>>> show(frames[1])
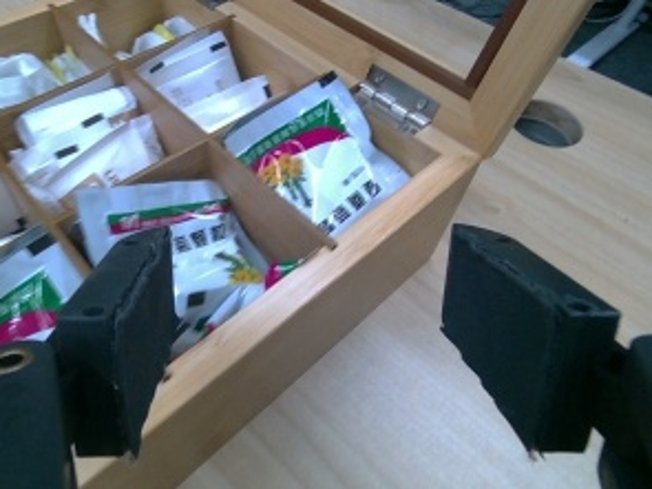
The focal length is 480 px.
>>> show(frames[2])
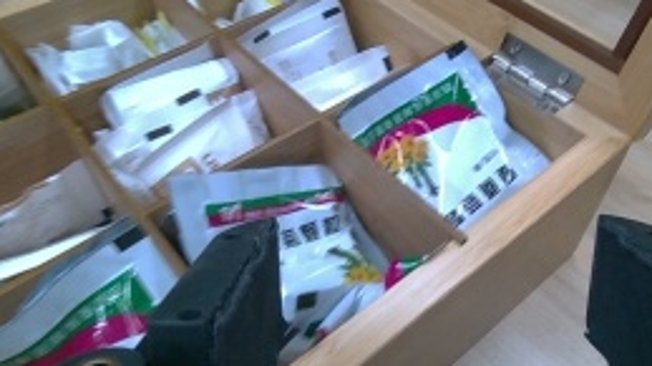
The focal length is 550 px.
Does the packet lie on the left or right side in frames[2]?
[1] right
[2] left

2

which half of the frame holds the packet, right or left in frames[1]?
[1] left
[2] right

1

